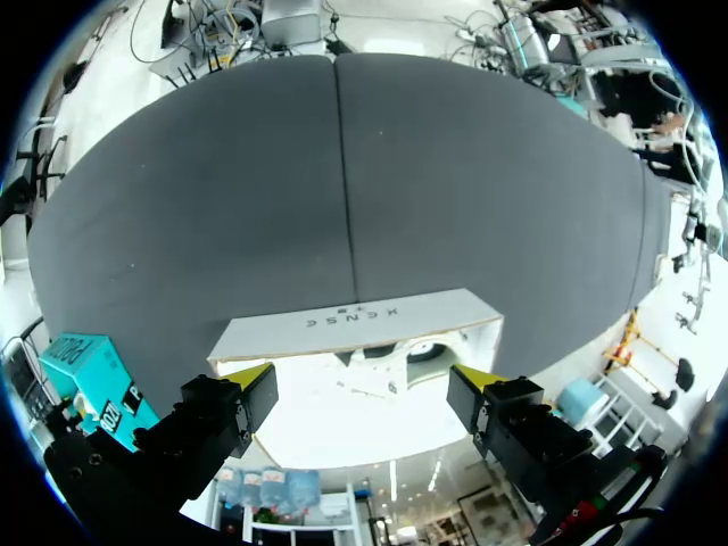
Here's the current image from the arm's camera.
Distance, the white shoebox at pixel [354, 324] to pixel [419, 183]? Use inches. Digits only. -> 8.1
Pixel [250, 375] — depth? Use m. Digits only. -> 0.091
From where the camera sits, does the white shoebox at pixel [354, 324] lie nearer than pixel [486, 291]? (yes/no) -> yes
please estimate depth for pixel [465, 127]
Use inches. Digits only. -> 11.1
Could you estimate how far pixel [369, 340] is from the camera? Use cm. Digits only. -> 26.0
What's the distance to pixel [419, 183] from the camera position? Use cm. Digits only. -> 30.2
